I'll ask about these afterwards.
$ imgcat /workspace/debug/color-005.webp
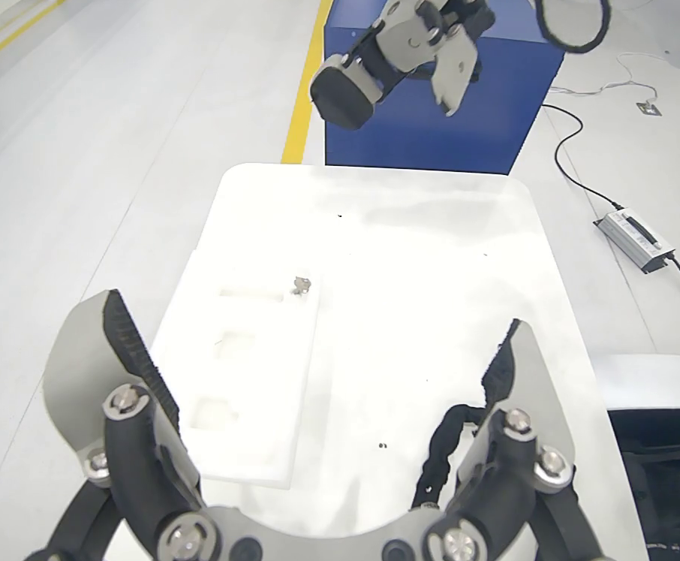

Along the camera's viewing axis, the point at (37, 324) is 45.6 in out.
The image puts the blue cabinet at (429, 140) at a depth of 29.5 in.
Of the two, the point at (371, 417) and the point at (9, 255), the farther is the point at (9, 255).
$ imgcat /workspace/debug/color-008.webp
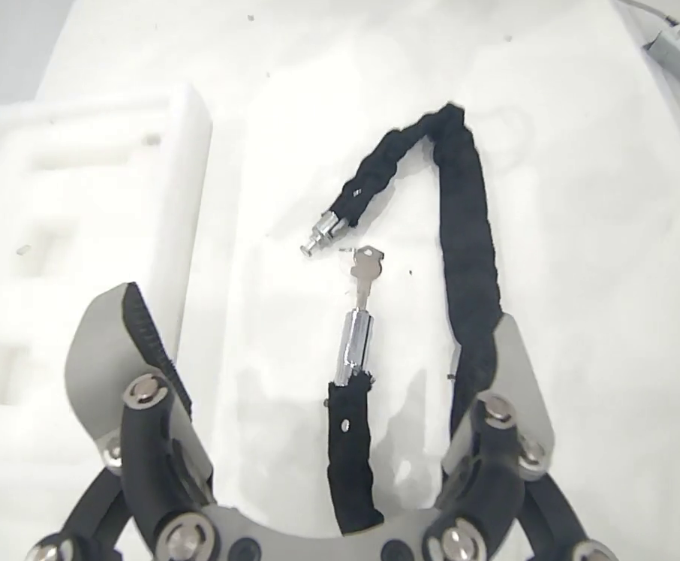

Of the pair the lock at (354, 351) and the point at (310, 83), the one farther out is the point at (310, 83).
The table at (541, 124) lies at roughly 11.9 in from the camera.
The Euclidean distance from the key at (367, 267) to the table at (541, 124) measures 7.6 in.
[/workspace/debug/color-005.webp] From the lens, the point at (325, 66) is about 11.6 in away.
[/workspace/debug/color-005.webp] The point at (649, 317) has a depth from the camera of 49.6 in.
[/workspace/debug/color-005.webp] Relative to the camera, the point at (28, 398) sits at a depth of 39.6 in.
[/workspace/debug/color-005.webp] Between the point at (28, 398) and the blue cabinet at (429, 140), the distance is 52.4 in.
